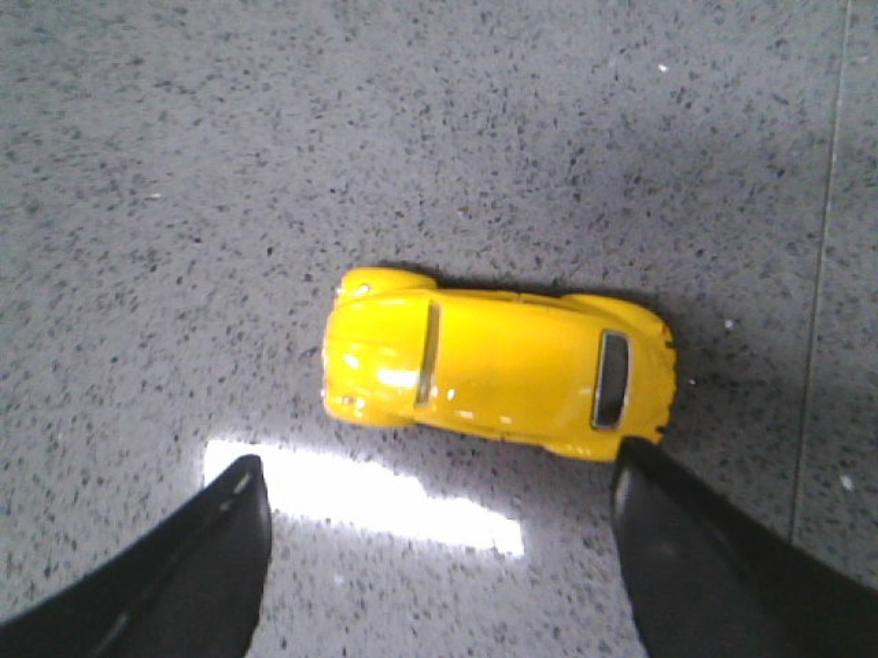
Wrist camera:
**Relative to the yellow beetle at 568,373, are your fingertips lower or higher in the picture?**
lower

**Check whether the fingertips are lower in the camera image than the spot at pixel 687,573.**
no

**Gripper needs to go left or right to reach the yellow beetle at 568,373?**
right

